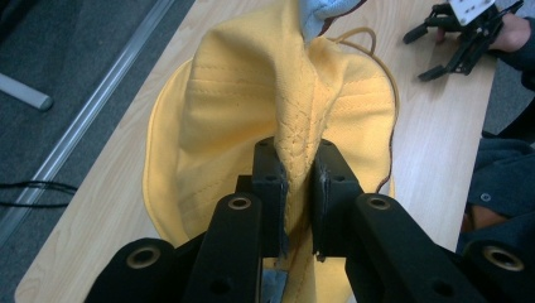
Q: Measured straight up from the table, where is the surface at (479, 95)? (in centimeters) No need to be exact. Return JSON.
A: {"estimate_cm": 0}
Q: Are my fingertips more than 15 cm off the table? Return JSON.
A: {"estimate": true}
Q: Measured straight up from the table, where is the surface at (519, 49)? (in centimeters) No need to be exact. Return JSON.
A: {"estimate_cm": 6}
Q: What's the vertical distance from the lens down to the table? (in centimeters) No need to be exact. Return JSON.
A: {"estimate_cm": 45}
